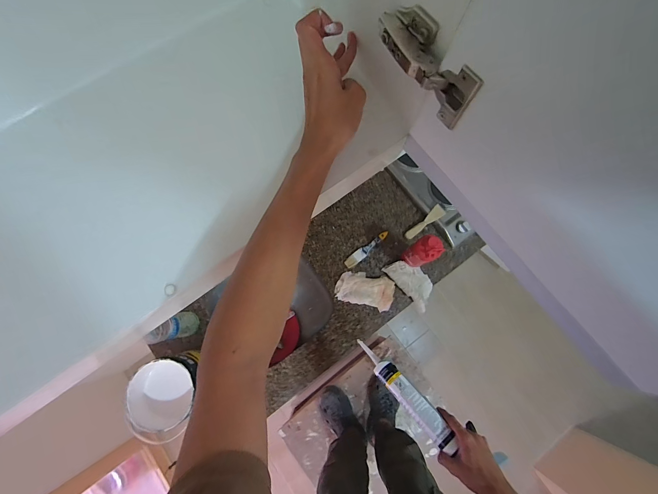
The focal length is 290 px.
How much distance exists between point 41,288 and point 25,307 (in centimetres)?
3.1

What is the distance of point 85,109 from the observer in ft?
1.421

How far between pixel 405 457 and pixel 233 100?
3.210 ft

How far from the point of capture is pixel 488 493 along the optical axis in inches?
19.26

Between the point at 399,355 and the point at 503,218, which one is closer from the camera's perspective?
the point at 503,218

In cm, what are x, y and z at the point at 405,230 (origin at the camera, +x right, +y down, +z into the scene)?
(27.9, -6.0, 105.7)

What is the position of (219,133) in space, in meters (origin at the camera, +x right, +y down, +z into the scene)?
(-0.202, -0.209, 0.534)

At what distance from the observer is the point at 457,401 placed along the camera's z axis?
1786mm

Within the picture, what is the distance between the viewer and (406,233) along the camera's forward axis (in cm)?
106.2

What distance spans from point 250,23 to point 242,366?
0.517 meters

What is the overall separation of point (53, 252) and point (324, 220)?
750 millimetres

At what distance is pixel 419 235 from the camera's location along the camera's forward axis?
104.9cm

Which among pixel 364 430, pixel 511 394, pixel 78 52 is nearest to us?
pixel 78 52

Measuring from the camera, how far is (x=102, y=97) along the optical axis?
0.441 metres

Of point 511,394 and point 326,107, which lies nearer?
point 326,107

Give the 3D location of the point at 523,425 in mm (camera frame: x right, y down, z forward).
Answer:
(1092, 1004, 1627)

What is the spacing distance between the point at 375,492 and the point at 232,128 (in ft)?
4.565

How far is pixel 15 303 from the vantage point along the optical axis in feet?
1.350

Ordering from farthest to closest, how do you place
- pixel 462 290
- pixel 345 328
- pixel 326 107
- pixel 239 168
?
pixel 462 290 > pixel 345 328 > pixel 239 168 > pixel 326 107

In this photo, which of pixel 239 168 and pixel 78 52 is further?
pixel 239 168

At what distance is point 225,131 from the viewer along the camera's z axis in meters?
0.535

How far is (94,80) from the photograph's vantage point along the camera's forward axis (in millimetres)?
429

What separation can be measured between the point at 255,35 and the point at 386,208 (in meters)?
0.717
